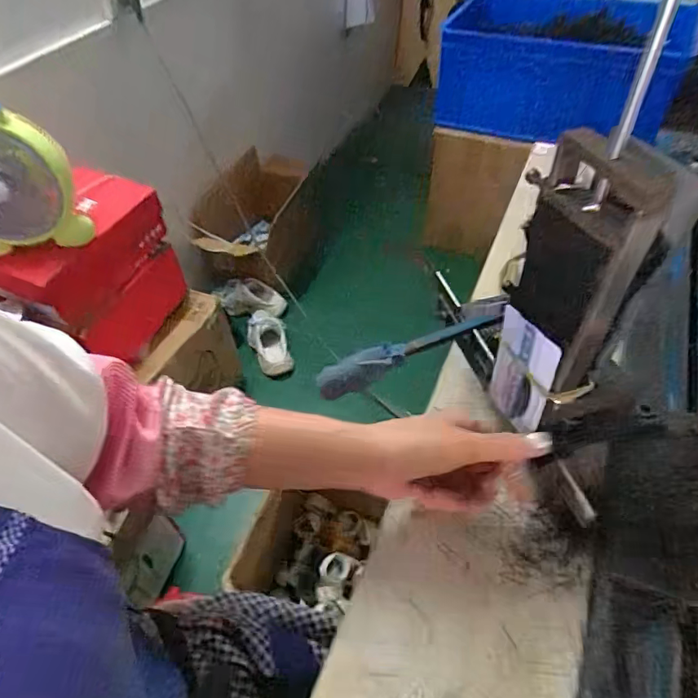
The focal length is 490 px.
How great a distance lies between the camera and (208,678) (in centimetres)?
35.7

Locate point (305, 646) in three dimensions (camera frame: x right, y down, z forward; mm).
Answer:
(-38, 262, 412)

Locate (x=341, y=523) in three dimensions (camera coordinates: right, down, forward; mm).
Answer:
(-16, 366, 999)

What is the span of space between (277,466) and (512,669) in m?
0.213

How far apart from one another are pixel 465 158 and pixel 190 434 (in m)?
1.277

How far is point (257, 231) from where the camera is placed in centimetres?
157.2

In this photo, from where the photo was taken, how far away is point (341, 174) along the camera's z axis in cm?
124.7

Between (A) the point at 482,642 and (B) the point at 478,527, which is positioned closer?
(A) the point at 482,642

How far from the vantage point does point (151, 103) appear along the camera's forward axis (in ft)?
4.235

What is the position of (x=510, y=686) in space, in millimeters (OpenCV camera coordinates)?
(108, 226, 314)

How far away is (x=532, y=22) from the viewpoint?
128.5 centimetres

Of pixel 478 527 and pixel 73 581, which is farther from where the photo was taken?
pixel 478 527

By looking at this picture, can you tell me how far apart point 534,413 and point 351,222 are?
1074mm

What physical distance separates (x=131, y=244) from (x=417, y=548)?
91.3cm

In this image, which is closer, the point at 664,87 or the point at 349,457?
the point at 349,457

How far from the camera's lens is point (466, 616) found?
34.4 cm

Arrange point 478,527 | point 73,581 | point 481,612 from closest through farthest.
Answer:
1. point 73,581
2. point 481,612
3. point 478,527

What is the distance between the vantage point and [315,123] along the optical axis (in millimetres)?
1350

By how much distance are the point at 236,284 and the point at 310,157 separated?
17.10 inches

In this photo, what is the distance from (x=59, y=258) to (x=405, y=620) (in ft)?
3.040

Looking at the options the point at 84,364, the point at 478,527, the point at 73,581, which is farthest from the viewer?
the point at 478,527

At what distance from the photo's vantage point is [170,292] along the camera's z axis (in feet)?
3.767

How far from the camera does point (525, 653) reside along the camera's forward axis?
0.327m
